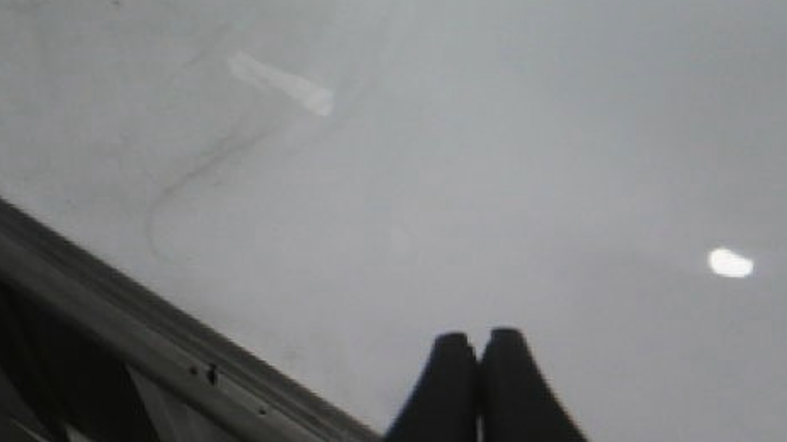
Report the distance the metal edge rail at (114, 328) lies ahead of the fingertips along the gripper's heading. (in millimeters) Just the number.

102

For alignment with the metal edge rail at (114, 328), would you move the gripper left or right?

left

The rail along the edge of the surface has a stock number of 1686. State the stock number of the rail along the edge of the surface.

The rail's stock number is 1686.

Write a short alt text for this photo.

A black gripper points over a pale, shiny surface with a dark rail along its lower-left edge.

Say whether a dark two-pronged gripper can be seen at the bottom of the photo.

Yes, it can.

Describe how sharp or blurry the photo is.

Rather blurry and soft.

